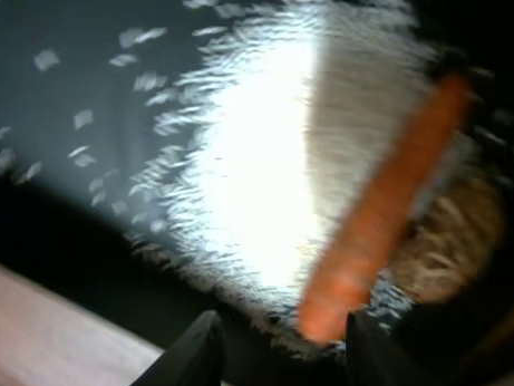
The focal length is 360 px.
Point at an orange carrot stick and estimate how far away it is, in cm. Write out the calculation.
Position in the image: (381, 201)
Endpoints: (309, 339), (460, 75)
Size in pixels = √((460 - 309)² + (339 - 75)²) = 304 px
Real size ≈ 14.0 cm
Depth = focal length · real size / size in pixels = 360 · 14.0 / 304 = 16.6 cm
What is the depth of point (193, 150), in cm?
16.9
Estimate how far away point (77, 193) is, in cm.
17.6
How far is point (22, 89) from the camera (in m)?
0.162
